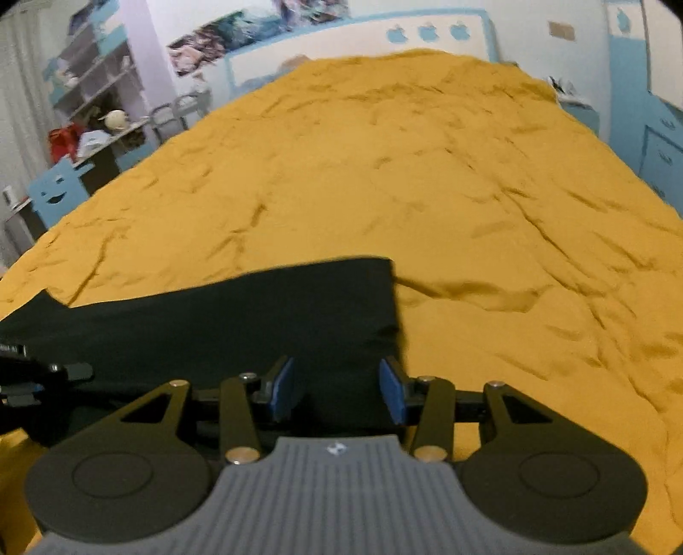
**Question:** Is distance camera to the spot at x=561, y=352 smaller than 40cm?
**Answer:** Yes

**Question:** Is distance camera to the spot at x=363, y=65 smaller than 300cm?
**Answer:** Yes

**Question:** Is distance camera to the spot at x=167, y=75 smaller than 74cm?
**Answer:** No

